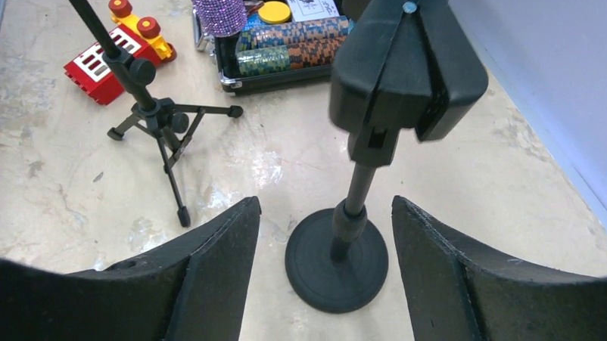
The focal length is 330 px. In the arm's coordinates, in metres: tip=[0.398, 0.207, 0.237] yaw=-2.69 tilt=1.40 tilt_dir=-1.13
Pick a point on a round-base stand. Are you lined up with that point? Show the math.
Round-base stand: pixel (337, 286)
Going straight down, the gripper lands at: (322, 222)
Gap right in the image ≈ 0.025 m
Gap up in the image ≈ 0.019 m, ignoring height (the point only appears below the landing spot because of the viewpoint)
Image right, in the arm's axes = (cos(yaw), sin(yaw)) = (cos(-2.69), sin(-2.69)) = (-0.900, -0.436)
Image up, in the arm's axes = (-sin(yaw), cos(yaw)) = (0.436, -0.900)
Move = gap right × image right + gap up × image up = 0.025 × (-0.900, -0.436) + 0.019 × (0.436, -0.900) = (-0.014, -0.028) m
Target = tip + move = (0.398, 0.207) + (-0.014, -0.028) = (0.384, 0.179) m
Length of the move = √((-0.014)² + (-0.028)²) = 0.031 m
Lined up (within 0.02 m)? 0.031 ≥ 0.02, so no
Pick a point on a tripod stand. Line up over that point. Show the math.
Tripod stand: pixel (159, 112)
Going straight down, the gripper lands at: (322, 222)
Gap right in the image ≈ -0.153 m
Gap up in the image ≈ 0.154 m
Image right, in the arm's axes = (cos(yaw), sin(yaw)) = (cos(-2.69), sin(-2.69)) = (-0.900, -0.436)
Image up, in the arm's axes = (-sin(yaw), cos(yaw)) = (0.436, -0.900)
Move = gap right × image right + gap up × image up = -0.153 × (-0.900, -0.436) + 0.154 × (0.436, -0.900) = (0.205, -0.072) m
Target = tip + move = (0.398, 0.207) + (0.205, -0.072) = (0.603, 0.135) m
Length of the move = √(0.205² + (-0.072)²) = 0.217 m
Lined up already (within 0.02 m)? 0.217 ≥ 0.02, so no
